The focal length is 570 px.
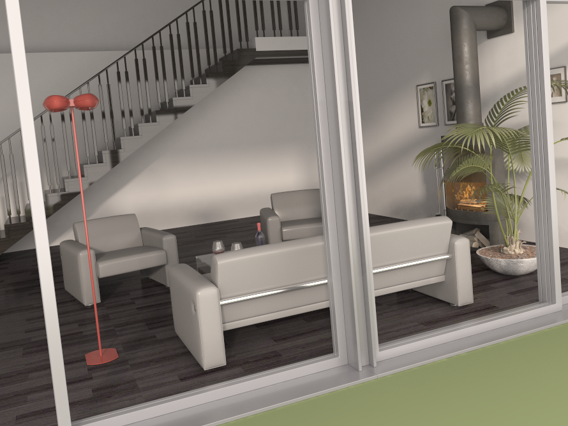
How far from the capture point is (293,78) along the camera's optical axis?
10.3 meters

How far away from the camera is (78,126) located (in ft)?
29.3

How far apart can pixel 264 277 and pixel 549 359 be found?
174cm

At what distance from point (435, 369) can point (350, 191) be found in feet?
3.70

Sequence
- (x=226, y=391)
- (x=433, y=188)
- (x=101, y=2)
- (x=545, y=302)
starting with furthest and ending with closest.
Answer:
(x=101, y=2) > (x=433, y=188) > (x=545, y=302) > (x=226, y=391)

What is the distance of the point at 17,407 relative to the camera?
331cm

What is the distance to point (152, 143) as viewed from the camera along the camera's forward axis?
9397 millimetres

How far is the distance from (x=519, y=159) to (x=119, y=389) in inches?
175

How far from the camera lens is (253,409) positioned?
297cm

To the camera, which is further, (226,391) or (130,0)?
(130,0)

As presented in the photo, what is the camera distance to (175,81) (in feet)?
27.8

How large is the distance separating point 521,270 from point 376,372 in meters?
2.25

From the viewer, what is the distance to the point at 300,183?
1052 centimetres

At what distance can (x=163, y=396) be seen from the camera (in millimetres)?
3272

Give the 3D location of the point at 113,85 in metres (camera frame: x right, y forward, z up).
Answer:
(-2.75, 9.06, 2.07)

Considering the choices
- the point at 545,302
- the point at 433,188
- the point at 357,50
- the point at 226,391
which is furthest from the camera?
the point at 357,50

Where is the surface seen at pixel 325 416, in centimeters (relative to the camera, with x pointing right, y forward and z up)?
(20, 287, -101)

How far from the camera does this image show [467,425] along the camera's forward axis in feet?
8.78

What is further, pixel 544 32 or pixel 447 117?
pixel 447 117

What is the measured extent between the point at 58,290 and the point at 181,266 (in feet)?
8.47

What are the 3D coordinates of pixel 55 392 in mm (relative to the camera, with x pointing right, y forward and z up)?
(-1072, 2714, -840)

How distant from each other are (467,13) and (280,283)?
3825mm
